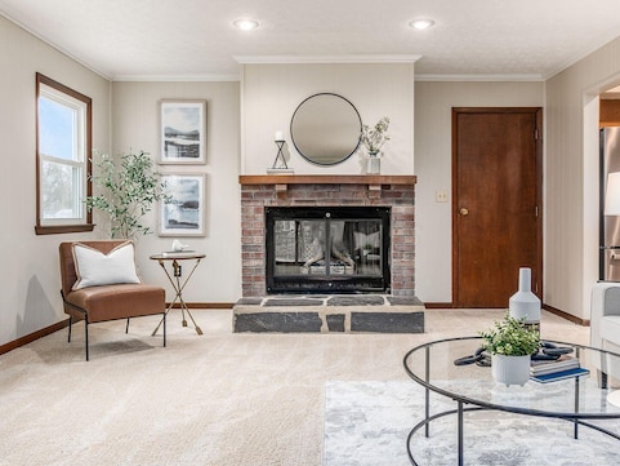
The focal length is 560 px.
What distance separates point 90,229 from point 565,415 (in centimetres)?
477

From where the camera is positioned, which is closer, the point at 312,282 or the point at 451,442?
the point at 451,442

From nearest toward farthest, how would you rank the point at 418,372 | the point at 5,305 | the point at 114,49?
the point at 418,372 < the point at 5,305 < the point at 114,49

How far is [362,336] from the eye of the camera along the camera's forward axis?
14.6 feet

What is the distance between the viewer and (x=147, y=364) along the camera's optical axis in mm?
3685

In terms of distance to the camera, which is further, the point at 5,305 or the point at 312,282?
the point at 312,282

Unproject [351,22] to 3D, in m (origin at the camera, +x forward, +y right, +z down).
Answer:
(4.18, 0.31, -1.56)

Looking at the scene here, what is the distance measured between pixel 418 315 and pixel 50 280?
2.99 metres

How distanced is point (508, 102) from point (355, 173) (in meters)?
1.86

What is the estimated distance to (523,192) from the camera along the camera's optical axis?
568 centimetres

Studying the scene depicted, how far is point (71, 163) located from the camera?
16.8 feet

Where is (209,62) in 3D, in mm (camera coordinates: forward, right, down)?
(5312, -932, -1586)

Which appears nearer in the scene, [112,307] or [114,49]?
[112,307]

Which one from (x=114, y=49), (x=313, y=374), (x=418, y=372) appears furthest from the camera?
(x=114, y=49)

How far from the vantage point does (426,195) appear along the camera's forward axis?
5.72 meters

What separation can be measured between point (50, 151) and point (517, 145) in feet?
14.4

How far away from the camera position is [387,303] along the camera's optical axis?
15.2 feet

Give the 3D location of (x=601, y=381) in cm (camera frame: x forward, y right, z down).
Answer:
(196, 104, 53)

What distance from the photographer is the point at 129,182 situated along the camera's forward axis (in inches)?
210

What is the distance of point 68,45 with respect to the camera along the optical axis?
189 inches

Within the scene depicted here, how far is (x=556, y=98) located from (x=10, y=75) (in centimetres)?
469

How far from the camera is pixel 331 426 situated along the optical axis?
251cm

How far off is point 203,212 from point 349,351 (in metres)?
2.53
